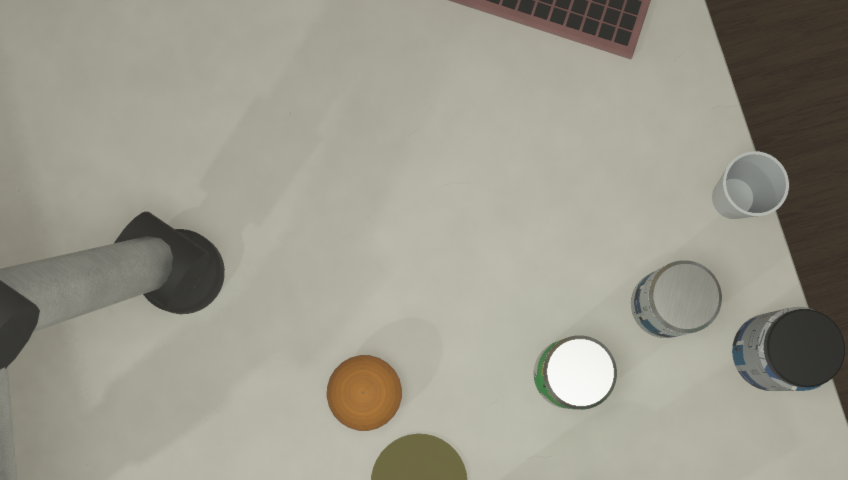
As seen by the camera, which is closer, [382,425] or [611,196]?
[382,425]

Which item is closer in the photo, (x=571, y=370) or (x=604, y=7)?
(x=571, y=370)

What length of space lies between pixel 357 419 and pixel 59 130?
0.47 meters

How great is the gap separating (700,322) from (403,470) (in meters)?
0.35

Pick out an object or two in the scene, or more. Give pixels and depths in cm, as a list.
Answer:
- can (575, 373): 113.6 cm

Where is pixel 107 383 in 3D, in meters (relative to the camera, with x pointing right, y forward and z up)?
(-0.346, 1.244, -0.157)

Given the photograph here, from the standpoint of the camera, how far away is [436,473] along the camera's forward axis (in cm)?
122.7

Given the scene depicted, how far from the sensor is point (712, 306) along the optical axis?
1.15 meters

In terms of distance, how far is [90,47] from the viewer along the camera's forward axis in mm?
1295

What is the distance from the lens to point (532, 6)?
128.4cm

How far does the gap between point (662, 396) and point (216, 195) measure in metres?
0.54

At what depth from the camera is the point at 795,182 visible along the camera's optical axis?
2.22 metres

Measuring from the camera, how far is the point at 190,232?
123.3cm

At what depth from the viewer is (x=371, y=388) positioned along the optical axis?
1171mm

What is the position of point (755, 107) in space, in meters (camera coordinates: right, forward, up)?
(0.653, 2.243, 0.261)

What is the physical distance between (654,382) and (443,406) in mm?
232

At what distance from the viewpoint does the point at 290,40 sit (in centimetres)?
129.6
